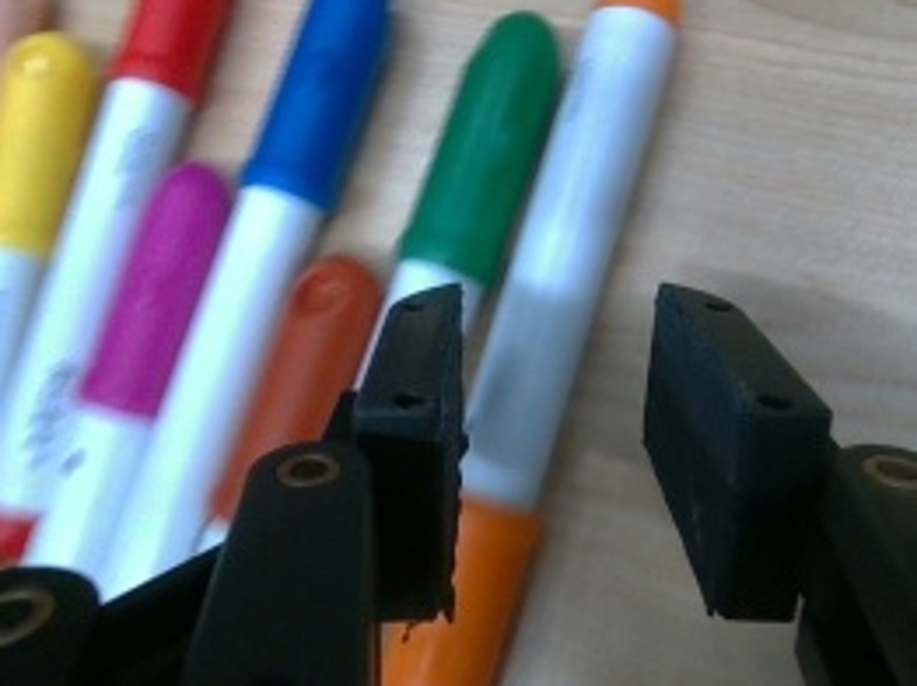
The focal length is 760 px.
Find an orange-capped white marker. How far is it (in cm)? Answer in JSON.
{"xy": [439, 666], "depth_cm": 10.8}
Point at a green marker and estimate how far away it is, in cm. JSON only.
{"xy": [453, 239], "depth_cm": 12.0}
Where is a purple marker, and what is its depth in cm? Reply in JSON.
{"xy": [120, 397], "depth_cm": 12.9}
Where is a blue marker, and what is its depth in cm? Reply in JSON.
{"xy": [320, 106], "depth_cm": 13.3}
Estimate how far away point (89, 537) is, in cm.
12.7
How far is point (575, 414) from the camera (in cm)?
12.4
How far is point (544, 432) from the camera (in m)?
0.114
